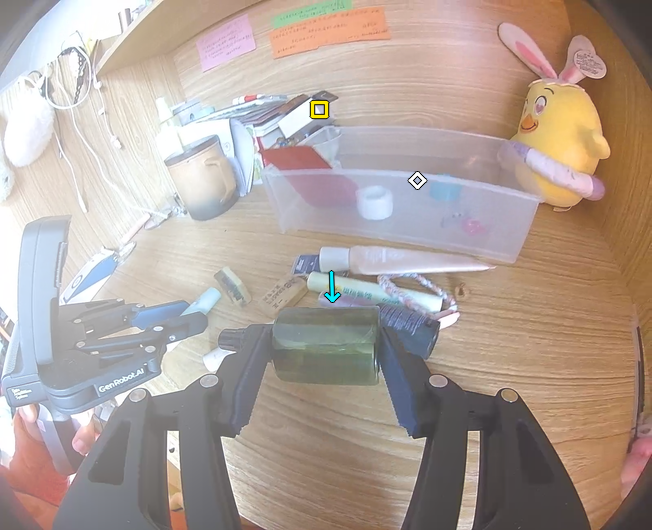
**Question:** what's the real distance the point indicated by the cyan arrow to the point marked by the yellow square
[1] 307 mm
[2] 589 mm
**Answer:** 1

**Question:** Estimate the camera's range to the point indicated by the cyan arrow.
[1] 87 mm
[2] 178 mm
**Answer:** 2

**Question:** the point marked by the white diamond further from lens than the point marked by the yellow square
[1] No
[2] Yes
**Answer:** 1

